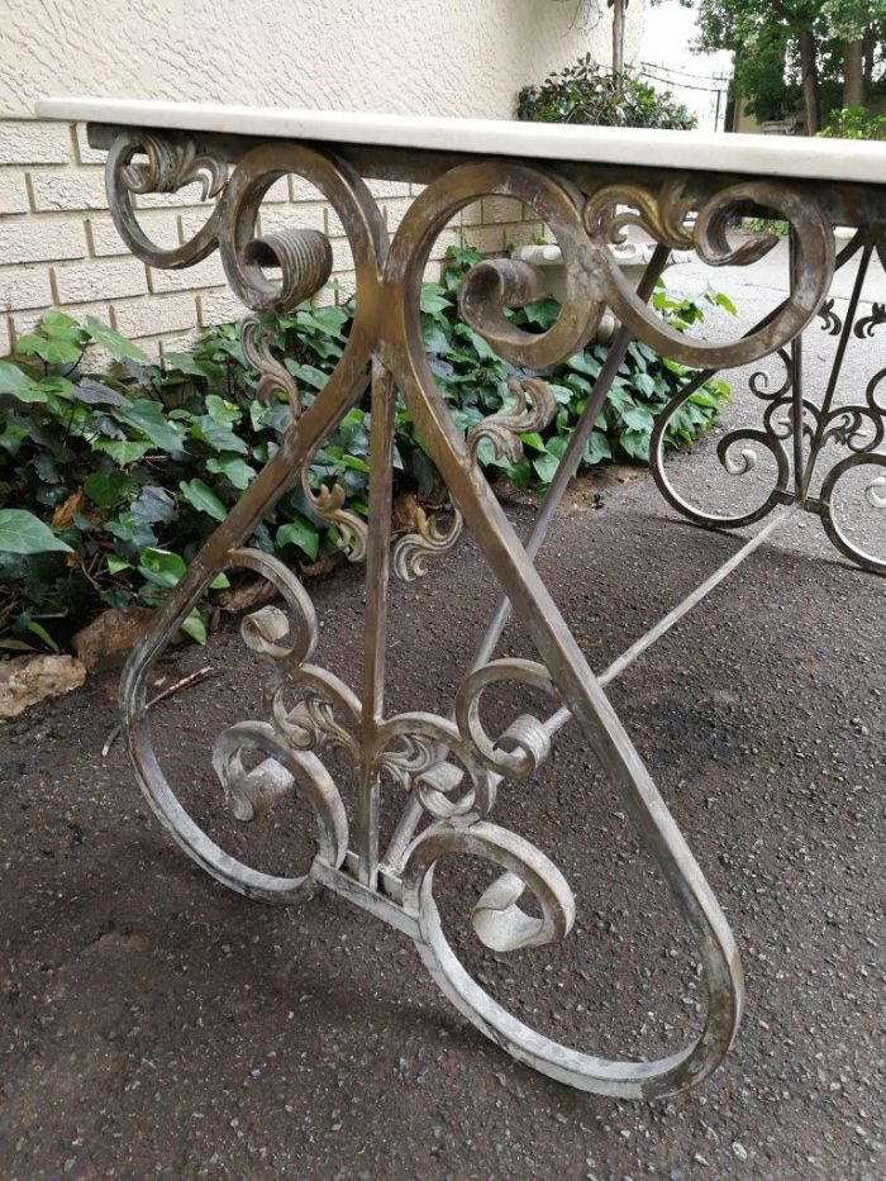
- Checking: how far is the acanthus leaf ornament at x=514, y=419 from my camera right now?
- The acanthus leaf ornament at x=514, y=419 sits about 1.03 meters away.
- How much distance lies between the green ivy leaf at x=151, y=424 and the dry twig at x=161, y=698, point to point?
- They're about 0.34 meters apart.
- Next, the distance between point x=453, y=463 and the acanthus leaf ornament at x=514, y=419.
- Somewhere around 0.07 meters.
- quick q: the dry twig under 2 meters from the cam?
- yes
- Estimate the camera's range to the green ivy leaf at x=151, y=424.
- The green ivy leaf at x=151, y=424 sits about 1.64 meters away.
- Need to know the nearer one: point x=789, y=827 or point x=243, y=15.
- Point x=789, y=827 is nearer.
- Point x=453, y=463 or point x=138, y=428, which one's closer?
- The closer one is point x=453, y=463.
